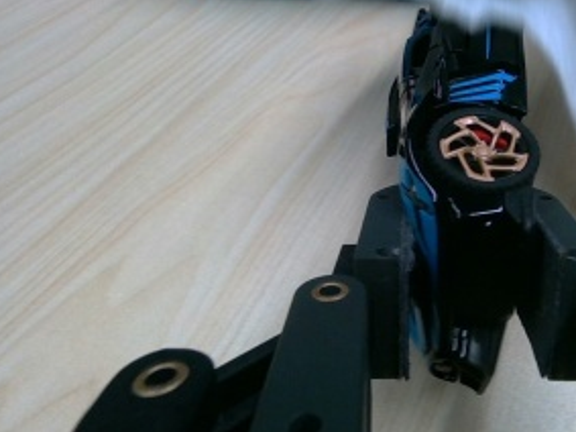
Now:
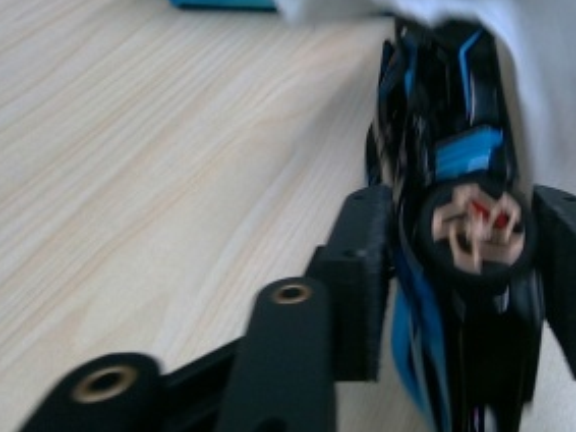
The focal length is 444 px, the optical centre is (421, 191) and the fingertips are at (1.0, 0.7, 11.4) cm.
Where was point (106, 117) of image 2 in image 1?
[138, 89]
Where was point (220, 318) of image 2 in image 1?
[251, 278]
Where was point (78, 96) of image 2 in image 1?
[111, 70]
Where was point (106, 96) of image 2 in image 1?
[138, 70]
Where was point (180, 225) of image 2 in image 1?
[210, 190]
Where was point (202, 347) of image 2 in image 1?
[233, 305]
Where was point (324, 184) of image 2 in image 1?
[352, 155]
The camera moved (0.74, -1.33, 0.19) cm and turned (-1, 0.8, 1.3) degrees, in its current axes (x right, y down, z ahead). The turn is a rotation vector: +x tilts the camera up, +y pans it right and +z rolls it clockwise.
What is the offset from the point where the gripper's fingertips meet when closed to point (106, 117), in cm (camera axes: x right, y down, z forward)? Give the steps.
Match in image 1: (138, 89)
Lens distortion: small
With the camera's turn undone = (138, 89) rotated by (1, -0.8, -1.3) degrees = (126, 86)
Shift in y = 86 - 117 = -31 px
Pixels from centre = 86 - 191 = -105 px
Depth = (focal length * move down - pixels from centre * move ahead) / shift = (444 * (-1.33) - (-105) * 0.19) / (-31) = (-590.52 - (-19.95)) / (-31) = -570.57 / (-31) = 18.4 cm
Right of the camera = (x - centre x) * depth / focal length = (106 - 421) * 18.4 / 444 = -13.1 cm
Down from the camera = (y - centre y) * depth / focal length = (117 - 191) * 18.4 / 444 = -3.1 cm
Offset = (right, down, depth) - fingertips = (-13.1, -3.1, 18.4) - (1.0, 0.7, 11.4) = (-14.1, -3.8, 7.0) cm
Would closing now pinch that exact spot? no
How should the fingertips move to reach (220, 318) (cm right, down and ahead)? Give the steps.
Match in image 1: (251, 278)
Lens distortion: small
With the camera's turn undone = (251, 278) rotated by (1, -0.8, -1.3) degrees = (246, 274)
Shift in y = 274 - 318 = -44 px
Pixels from centre = 274 - 191 = 83 px
Depth = (focal length * move down - pixels from centre * move ahead) / shift = (444 * (-1.33) - 83 * 0.19) / (-44) = (-590.52 - 15.77) / (-44) = -606.29 / (-44) = 13.8 cm
Right of the camera = (x - centre x) * depth / focal length = (220 - 421) * 13.8 / 444 = -6.2 cm
Down from the camera = (y - centre y) * depth / focal length = (318 - 191) * 13.8 / 444 = 3.9 cm
Offset = (right, down, depth) - fingertips = (-6.2, 3.9, 13.8) - (1.0, 0.7, 11.4) = (-7.2, 3.2, 2.4) cm
Would closing now pinch that exact spot? no
